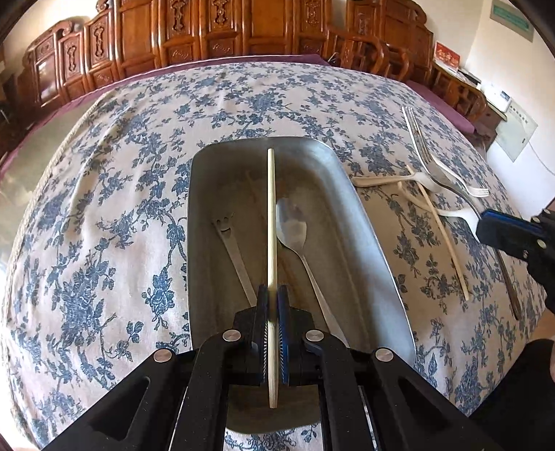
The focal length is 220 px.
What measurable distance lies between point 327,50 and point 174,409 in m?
1.389

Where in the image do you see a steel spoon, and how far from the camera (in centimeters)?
[295, 233], 18.6 centimeters

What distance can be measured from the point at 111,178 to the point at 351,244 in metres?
0.288

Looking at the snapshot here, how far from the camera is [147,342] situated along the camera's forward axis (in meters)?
0.132

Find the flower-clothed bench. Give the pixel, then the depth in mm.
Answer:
(92, 207), 197 mm

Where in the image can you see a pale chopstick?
[270, 215]

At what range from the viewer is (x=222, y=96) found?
1.144 ft

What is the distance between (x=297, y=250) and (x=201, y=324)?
0.102 meters

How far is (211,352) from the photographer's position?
0.067 m

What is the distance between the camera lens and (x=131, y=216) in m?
0.195

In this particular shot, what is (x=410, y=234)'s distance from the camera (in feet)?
0.694

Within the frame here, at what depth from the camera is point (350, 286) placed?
0.175 m

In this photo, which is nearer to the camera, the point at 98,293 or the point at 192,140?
the point at 98,293

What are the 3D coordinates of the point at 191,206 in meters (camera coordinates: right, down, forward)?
(-0.059, -0.014, 0.146)

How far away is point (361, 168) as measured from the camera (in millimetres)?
261

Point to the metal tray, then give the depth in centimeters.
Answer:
(365, 223), 14.9 centimeters

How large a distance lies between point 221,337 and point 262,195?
0.523 ft

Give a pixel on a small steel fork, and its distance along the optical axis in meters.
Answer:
(233, 251), 0.184 meters

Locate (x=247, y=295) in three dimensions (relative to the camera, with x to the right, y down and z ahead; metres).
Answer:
(-0.023, 0.053, 0.163)

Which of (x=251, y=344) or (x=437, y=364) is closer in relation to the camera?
(x=251, y=344)

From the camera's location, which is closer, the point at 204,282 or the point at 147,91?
the point at 204,282

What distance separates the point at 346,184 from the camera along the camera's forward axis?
17.0 cm
